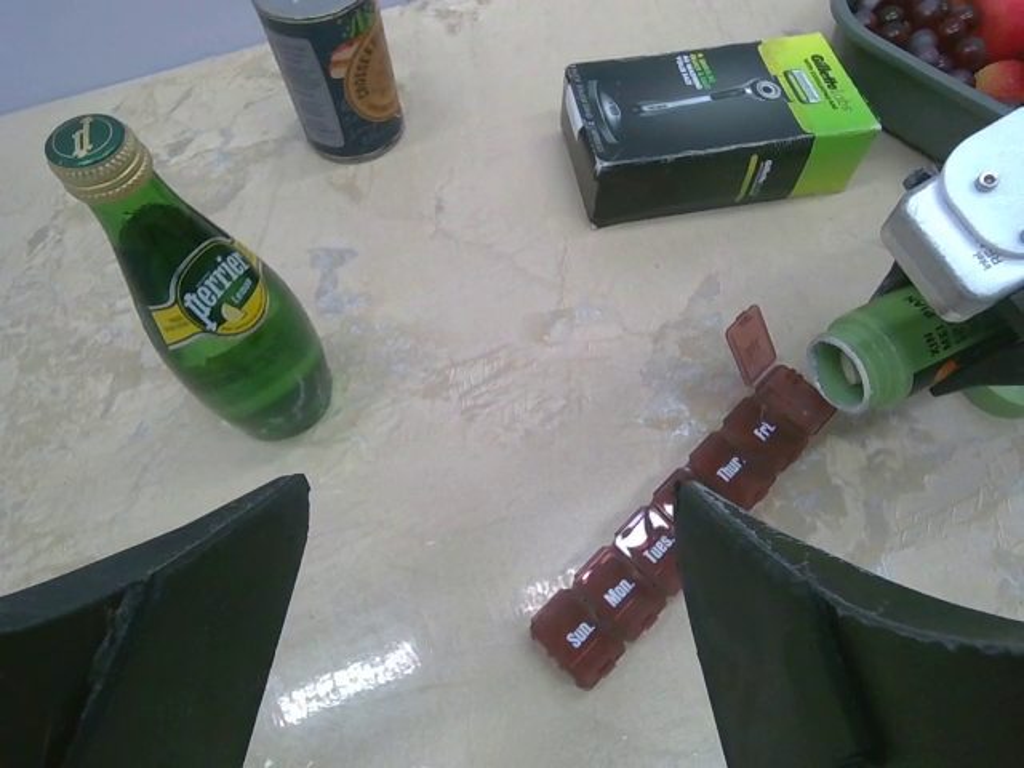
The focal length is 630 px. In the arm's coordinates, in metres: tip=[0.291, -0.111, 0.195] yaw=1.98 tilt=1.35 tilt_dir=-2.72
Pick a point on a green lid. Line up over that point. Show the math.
Green lid: pixel (87, 140)
Going straight down, the gripper lands at: (520, 616)
Offset right in the picture ≈ -0.133 m
Offset up in the picture ≈ 0.118 m
Picture right, in the arm's axes = (cos(yaw), sin(yaw)) = (cos(1.98), sin(1.98)) = (-0.398, 0.917)
Picture up, in the arm's axes = (-sin(yaw), cos(yaw)) = (-0.917, -0.398)
Move = offset right × picture right + offset up × picture up = -0.133 × (-0.398, 0.917) + 0.118 × (-0.917, -0.398) = (-0.055, -0.169) m
Target = tip + move = (0.291, -0.111) + (-0.055, -0.169) = (0.236, -0.280) m
Length of the move = √((-0.055)² + (-0.169)²) = 0.178 m
Lined up before the move (within 0.02 m)? 0.178 ≥ 0.02, so no
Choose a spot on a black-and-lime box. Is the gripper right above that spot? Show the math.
Black-and-lime box: pixel (684, 132)
Going straight down, the gripper lands at: (520, 616)
Offset right in the picture ≈ 0.104 m
Offset up in the picture ≈ 0.277 m
Picture right, in the arm's axes = (cos(yaw), sin(yaw)) = (cos(1.98), sin(1.98)) = (-0.398, 0.917)
Picture up, in the arm's axes = (-sin(yaw), cos(yaw)) = (-0.917, -0.398)
Move = offset right × picture right + offset up × picture up = 0.104 × (-0.398, 0.917) + 0.277 × (-0.917, -0.398) = (-0.295, -0.015) m
Target = tip + move = (0.291, -0.111) + (-0.295, -0.015) = (-0.004, -0.126) m
Length of the move = √((-0.295)² + (-0.015)²) = 0.295 m
Lined up (within 0.02 m)? 0.295 ≥ 0.02, so no
